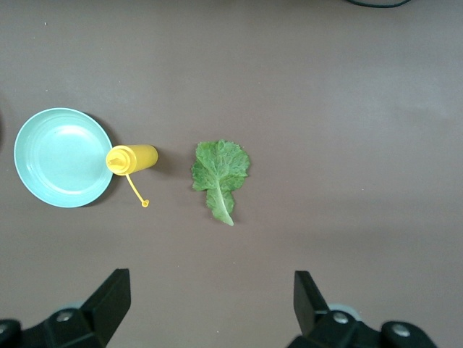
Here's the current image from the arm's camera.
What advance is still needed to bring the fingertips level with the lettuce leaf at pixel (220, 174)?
~40.2 centimetres

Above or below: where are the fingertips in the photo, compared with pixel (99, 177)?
below

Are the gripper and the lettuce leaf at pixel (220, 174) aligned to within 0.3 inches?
no

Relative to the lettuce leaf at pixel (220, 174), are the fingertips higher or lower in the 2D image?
lower

